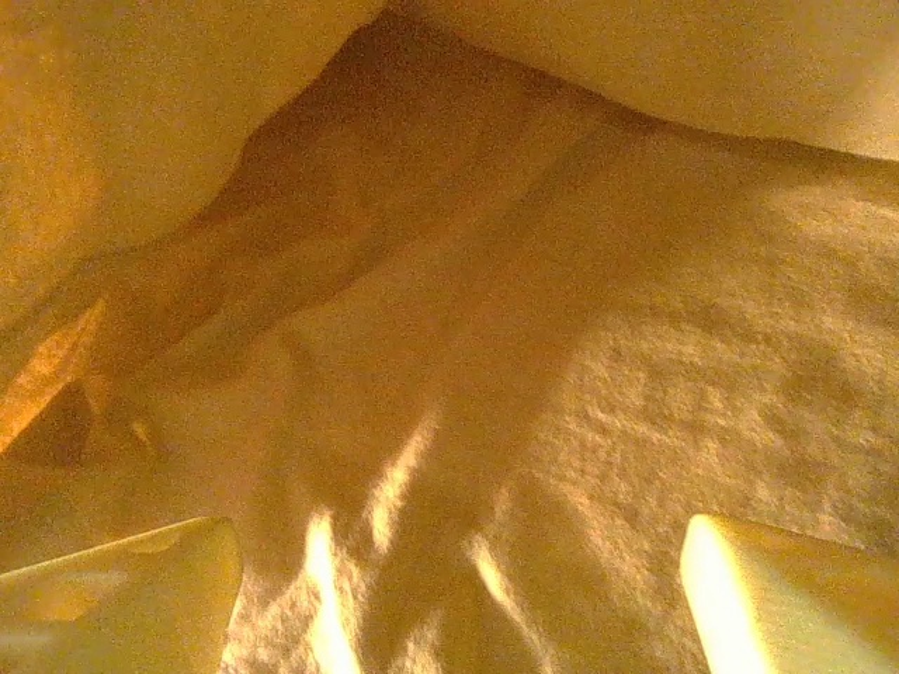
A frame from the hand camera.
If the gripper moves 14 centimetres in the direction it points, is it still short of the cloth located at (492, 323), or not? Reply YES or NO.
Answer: NO
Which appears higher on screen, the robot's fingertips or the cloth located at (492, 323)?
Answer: The cloth located at (492, 323)
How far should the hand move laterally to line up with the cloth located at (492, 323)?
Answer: Right by 0.9 centimetres
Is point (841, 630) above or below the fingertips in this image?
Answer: Below
